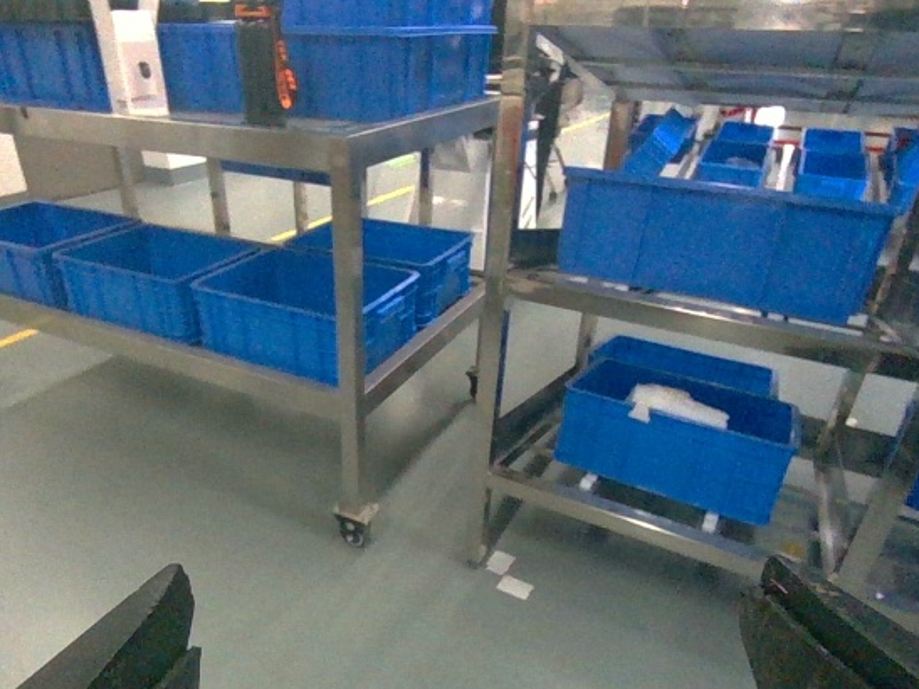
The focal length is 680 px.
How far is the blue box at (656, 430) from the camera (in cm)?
121.2
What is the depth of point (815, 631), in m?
0.086
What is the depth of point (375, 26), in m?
1.305
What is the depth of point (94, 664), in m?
0.077
